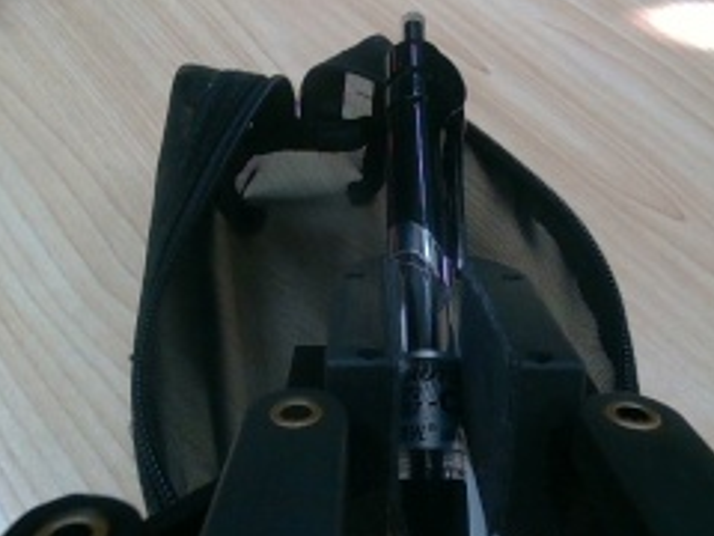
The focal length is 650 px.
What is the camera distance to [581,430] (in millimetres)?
71

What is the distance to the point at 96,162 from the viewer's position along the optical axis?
0.754 ft

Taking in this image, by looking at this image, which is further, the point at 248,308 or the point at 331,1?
the point at 331,1

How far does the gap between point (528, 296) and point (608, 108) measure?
20.2 cm

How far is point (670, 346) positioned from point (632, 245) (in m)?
0.04

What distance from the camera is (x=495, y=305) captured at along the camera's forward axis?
9.0 cm

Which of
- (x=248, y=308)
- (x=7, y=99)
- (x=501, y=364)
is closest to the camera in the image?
(x=501, y=364)

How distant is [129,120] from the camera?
0.24 metres

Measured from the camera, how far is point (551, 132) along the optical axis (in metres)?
0.26

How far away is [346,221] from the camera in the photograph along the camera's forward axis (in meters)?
0.22

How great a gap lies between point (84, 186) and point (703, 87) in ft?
0.83

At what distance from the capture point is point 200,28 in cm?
27.3

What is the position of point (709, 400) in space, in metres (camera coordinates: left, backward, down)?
(-0.108, -0.196, 0.041)

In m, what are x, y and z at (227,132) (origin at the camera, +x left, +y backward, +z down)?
(0.029, -0.144, -0.030)

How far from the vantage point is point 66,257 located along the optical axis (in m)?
0.21

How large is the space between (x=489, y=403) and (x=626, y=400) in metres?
0.02

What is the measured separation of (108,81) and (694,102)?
0.784 ft

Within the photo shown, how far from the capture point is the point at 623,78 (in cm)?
27.6

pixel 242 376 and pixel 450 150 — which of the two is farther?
pixel 242 376

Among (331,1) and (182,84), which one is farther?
(331,1)

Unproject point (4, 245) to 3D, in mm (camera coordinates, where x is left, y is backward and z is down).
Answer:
(113, -208, -7)

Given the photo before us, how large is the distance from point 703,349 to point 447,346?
14.1 cm

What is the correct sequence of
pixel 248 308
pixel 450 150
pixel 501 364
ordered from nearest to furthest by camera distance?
pixel 501 364 → pixel 450 150 → pixel 248 308
